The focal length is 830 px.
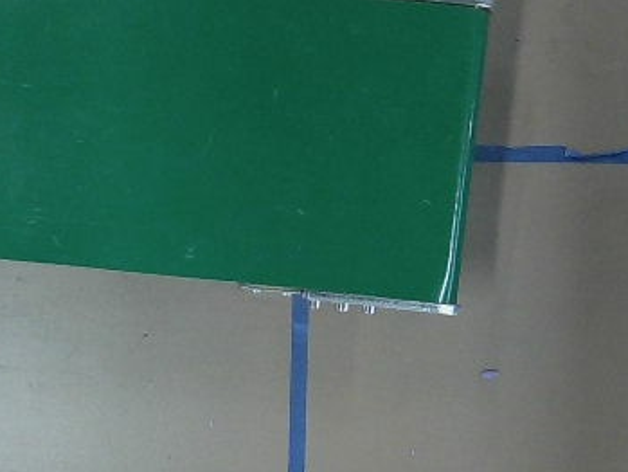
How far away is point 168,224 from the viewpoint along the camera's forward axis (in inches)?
16.54

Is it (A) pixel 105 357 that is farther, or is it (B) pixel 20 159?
(A) pixel 105 357

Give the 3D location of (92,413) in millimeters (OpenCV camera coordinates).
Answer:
(-134, 107, 490)

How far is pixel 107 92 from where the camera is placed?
0.419m

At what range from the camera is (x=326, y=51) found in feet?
1.398

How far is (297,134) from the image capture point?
0.425 meters

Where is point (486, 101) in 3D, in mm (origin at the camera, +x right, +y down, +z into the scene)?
(101, -78, 503)

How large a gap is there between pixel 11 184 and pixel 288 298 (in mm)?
173

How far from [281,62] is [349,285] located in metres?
0.118

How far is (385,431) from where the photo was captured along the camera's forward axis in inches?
19.78

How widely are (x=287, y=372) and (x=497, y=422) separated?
0.131 meters

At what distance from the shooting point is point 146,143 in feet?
1.378

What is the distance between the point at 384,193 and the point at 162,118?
0.119 m

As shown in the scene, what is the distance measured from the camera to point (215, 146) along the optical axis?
42.2 cm

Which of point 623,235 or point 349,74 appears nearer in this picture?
point 349,74

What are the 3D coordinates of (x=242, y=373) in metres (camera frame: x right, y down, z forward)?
(-0.043, 0.083, 0.496)

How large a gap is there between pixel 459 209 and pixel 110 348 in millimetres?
220

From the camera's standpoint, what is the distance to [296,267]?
0.424 metres

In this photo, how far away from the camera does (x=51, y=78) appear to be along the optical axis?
417 mm

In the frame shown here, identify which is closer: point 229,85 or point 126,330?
point 229,85

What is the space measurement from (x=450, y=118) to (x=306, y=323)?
0.490ft
